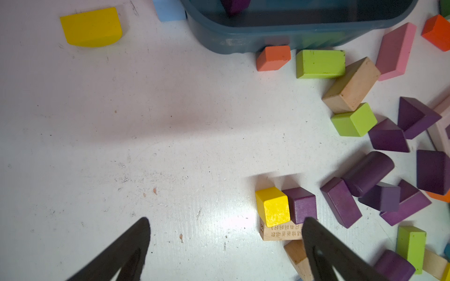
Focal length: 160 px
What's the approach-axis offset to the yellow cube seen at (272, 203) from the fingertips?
Around 6 cm forward.
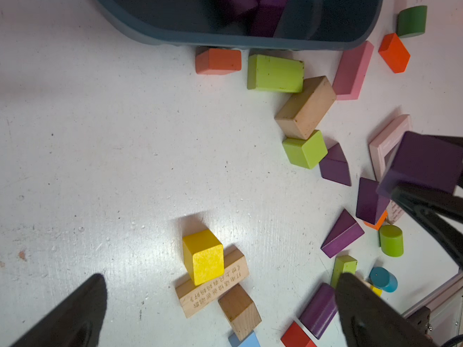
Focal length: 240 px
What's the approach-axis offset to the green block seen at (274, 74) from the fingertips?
Around 17 cm forward.
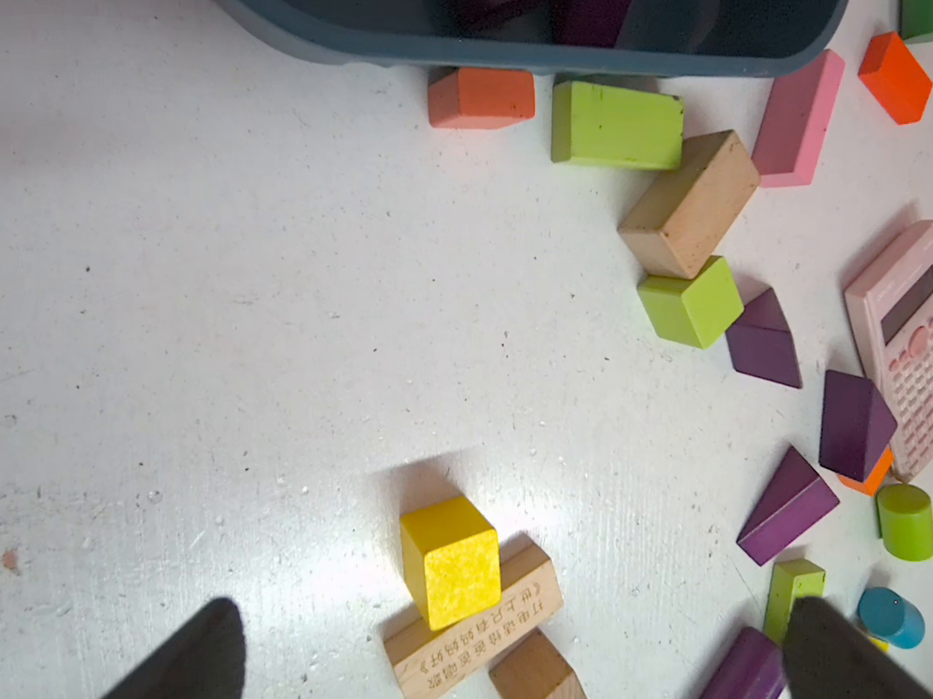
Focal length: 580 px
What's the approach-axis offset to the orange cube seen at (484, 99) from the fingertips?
Around 14 cm forward.
